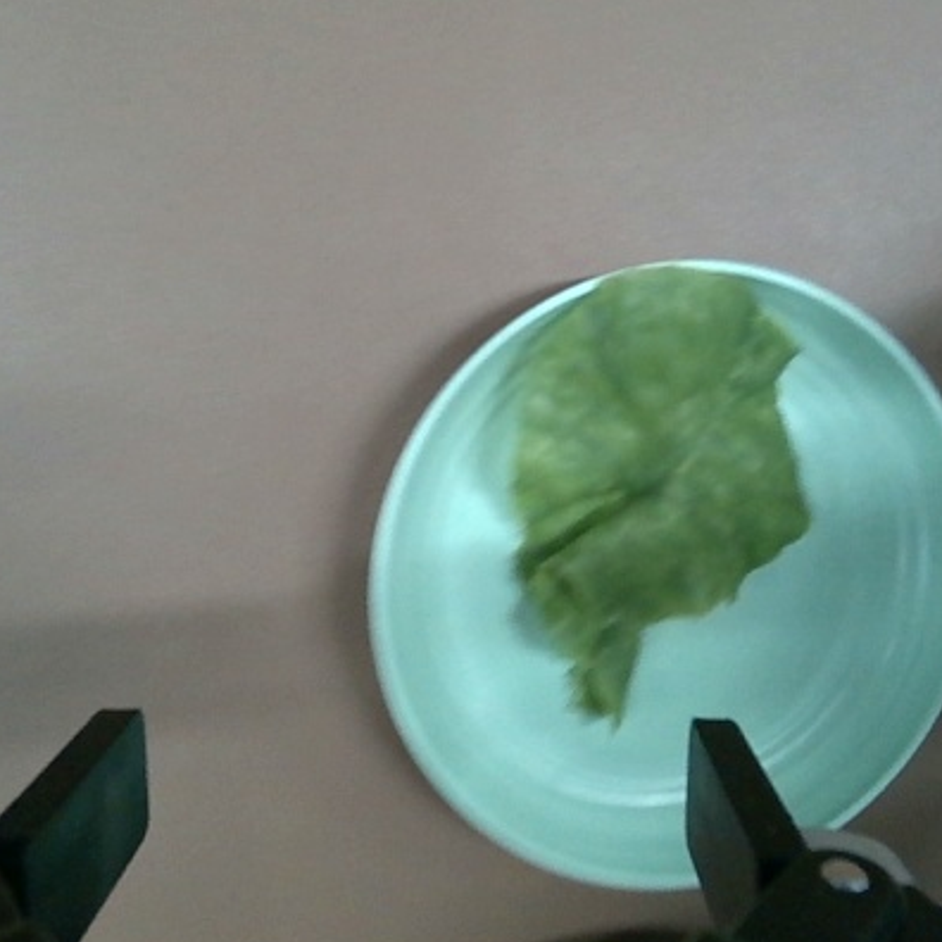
1. To make the centring error on the wrinkled green lettuce worse, should the camera be rotated right or left?
[1] left [2] right
1
2. Would panning the wrist camera slightly right bring the mint green plate at (836, 652) nearer the image centre?
[1] yes [2] no
1
3. If you ran np.flipud on the photo, which side would the mint green plate at (836, 652) appear on, right or left?
[1] left [2] right
2
4. In the camera's view, which direction should the gripper travel to reach the wrinkled green lettuce, left or right?
[1] right [2] left
1
